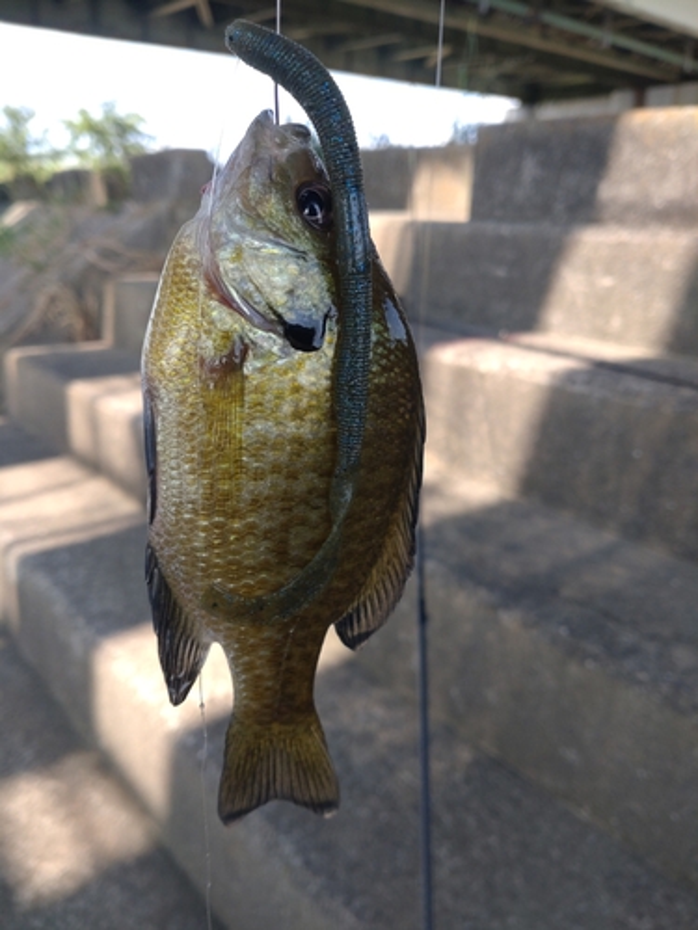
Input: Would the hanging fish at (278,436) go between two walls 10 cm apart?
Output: yes
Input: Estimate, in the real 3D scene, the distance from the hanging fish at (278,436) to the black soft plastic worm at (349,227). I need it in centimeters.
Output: Estimated: 5.0 cm.
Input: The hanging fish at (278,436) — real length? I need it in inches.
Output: My estimate is 6.6 in.
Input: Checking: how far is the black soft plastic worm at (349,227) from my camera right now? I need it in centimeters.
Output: Its depth is about 21.9 cm.
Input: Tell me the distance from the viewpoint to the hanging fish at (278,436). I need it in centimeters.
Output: About 24.5 cm.
